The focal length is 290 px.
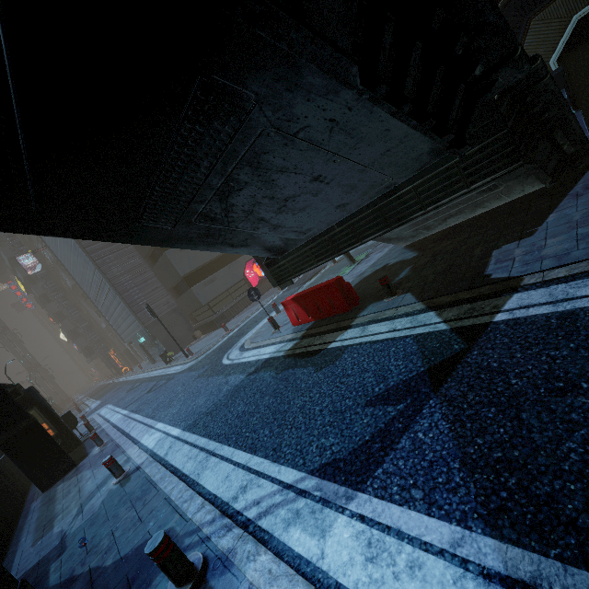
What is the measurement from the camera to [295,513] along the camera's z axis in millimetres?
3199

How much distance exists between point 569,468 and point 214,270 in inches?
914

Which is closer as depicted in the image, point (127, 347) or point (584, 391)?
point (584, 391)

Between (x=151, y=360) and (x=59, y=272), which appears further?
(x=59, y=272)

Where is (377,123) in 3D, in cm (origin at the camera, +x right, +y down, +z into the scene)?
(90, -185, 320)

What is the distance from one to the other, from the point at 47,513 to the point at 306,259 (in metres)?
9.78

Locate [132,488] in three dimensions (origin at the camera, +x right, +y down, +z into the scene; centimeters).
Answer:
(-339, 407, 619)

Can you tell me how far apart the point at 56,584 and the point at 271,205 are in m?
6.92

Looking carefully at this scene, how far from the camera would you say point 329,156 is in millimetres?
3623

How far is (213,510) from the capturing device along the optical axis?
158 inches

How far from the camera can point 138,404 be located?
14.1 meters

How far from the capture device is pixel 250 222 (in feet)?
16.4

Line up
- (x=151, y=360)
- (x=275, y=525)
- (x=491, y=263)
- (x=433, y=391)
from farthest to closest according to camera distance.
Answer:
(x=151, y=360), (x=491, y=263), (x=433, y=391), (x=275, y=525)

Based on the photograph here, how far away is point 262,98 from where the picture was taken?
8.77ft

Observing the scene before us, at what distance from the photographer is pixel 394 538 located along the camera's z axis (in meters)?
2.40

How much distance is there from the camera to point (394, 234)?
9.29 meters

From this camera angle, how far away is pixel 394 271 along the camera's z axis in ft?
28.2

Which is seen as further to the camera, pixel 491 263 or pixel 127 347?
pixel 127 347

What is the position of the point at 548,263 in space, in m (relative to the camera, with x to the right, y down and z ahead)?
(3.83, -0.46, 4.43)

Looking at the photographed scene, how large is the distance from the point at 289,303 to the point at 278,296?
893 centimetres

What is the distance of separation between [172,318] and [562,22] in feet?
81.6

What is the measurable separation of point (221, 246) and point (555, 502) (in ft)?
18.1

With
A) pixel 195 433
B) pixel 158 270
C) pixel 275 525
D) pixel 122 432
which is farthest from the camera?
pixel 158 270
